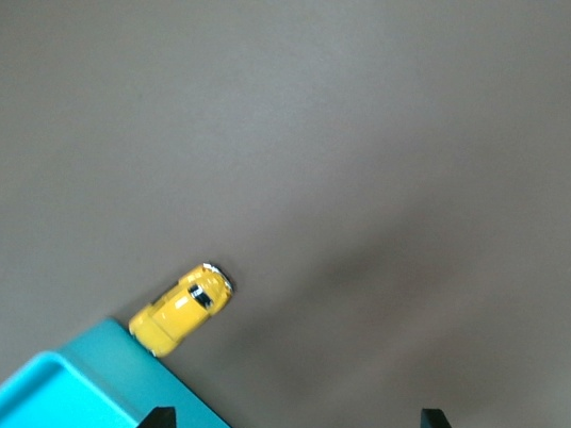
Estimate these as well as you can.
The real-world width of the car is close to 0.043 metres.
Taking its longest dimension, the car measures about 0.108 metres.
From where the picture was taken, the car is about 0.385 metres away.
